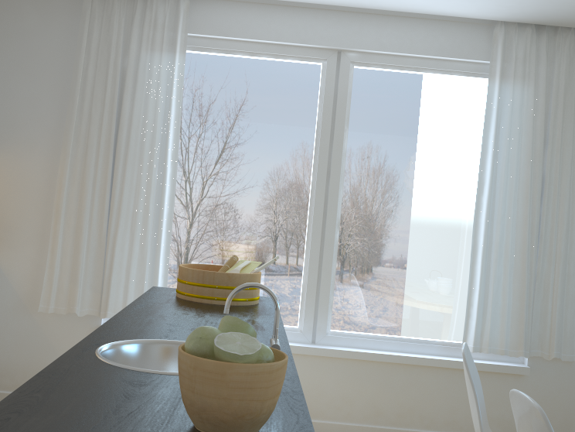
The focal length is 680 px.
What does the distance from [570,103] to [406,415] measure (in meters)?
2.24

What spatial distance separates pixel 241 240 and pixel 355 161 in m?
0.91

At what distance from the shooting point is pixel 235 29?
4365 mm

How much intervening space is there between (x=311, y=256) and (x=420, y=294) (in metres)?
0.76

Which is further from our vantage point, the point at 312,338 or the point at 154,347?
the point at 312,338

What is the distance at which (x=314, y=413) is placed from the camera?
14.4 ft

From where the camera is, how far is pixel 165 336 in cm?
209

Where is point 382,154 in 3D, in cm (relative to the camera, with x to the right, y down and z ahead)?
(62, -40, 452)

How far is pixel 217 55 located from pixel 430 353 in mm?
2380

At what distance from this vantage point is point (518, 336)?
434 centimetres

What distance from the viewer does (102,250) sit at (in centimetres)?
424

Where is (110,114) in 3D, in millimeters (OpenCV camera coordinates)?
(-1117, -643, 4258)

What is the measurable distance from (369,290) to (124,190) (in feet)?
5.58

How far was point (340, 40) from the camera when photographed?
14.4 feet

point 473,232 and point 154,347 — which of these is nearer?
point 154,347

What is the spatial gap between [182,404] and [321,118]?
327cm

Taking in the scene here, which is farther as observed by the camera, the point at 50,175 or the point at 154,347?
the point at 50,175

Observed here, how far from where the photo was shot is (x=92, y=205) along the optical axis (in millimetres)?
4244

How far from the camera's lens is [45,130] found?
14.1 ft

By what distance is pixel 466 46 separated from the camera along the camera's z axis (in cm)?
445

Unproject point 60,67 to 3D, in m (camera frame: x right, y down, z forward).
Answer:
(-1.46, -0.95, 4.31)
